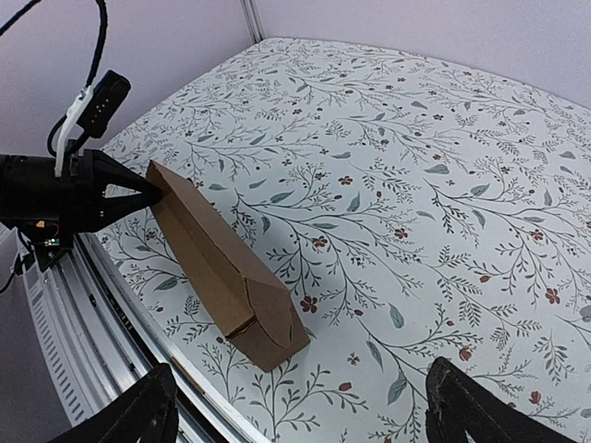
How much farther into the scene does the spot at pixel (239,13) lie than the box at (221,262)? Answer in mm. Use a full sentence. -> Along the optical axis, the spot at pixel (239,13) lies beyond the box at (221,262) by 582mm.
Is it the case that the spot at pixel (304,266) is closer to the camera than the spot at pixel (494,15)? -> Yes
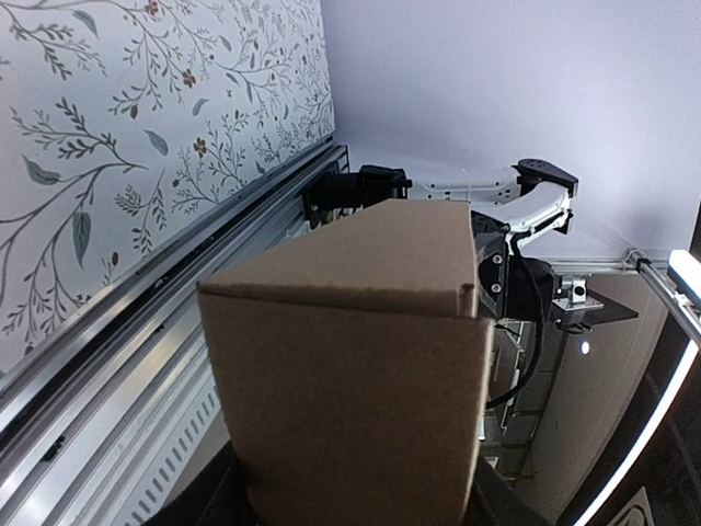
How much farther into the scene does the spot at pixel (504,19) lie than the spot at pixel (170,158)? Answer in mm. Use a full sentence. -> Along the optical axis, the spot at pixel (504,19) lies beyond the spot at pixel (170,158) by 342mm.
Is it the case that the spot at pixel (405,299) is closer to the camera than the spot at pixel (394,138)? -> Yes
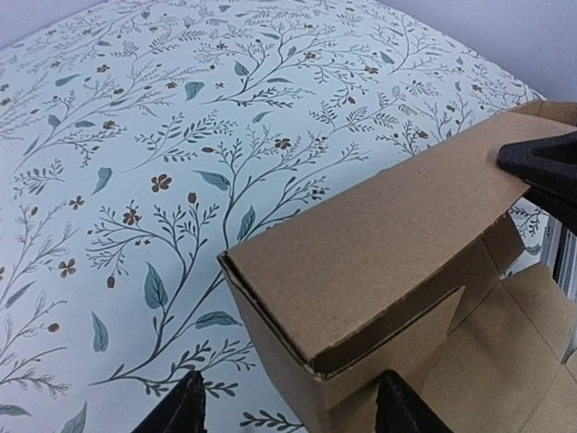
Is it the case that the spot at pixel (297,113) is closer to the camera than the paper box at (374,249)? -> No
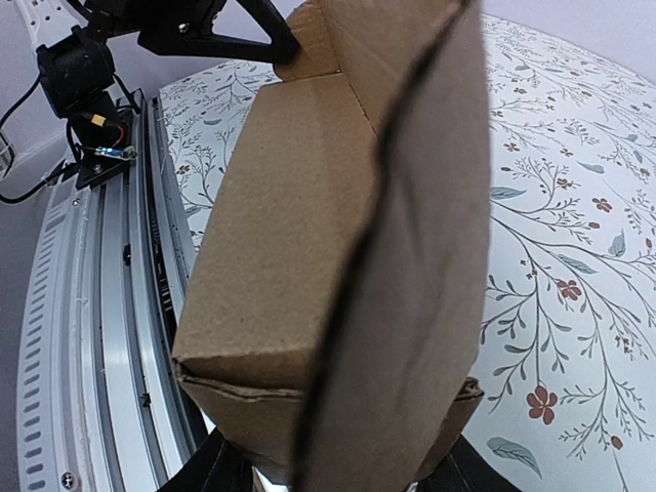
Is it the case that the spot at pixel (291,59) is closer to the camera than the box at (308,236)? -> No
